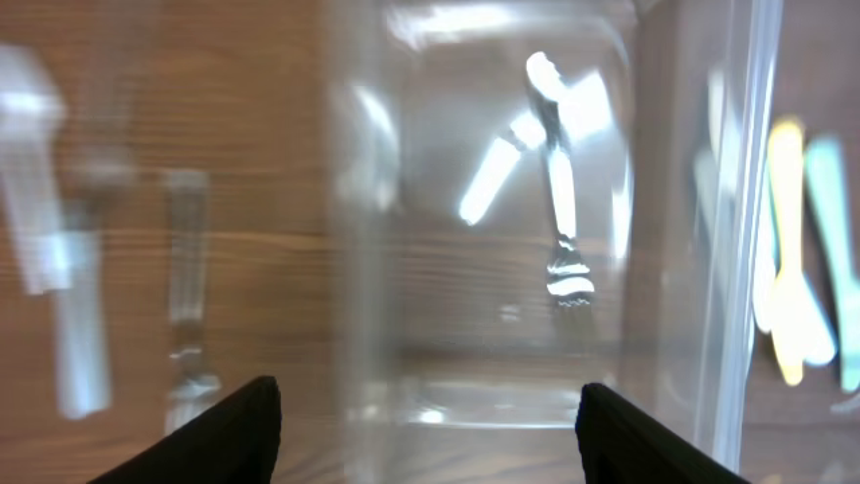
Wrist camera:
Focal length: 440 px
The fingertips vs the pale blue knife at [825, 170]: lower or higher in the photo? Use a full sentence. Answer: In the photo, the fingertips appear lower than the pale blue knife at [825, 170].
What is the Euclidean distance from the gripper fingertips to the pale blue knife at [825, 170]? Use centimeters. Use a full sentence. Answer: The pale blue knife at [825, 170] is located 33.8 cm from the end effector's fingertips.
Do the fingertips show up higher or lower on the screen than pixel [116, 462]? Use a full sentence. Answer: The fingertips are higher in the shot.
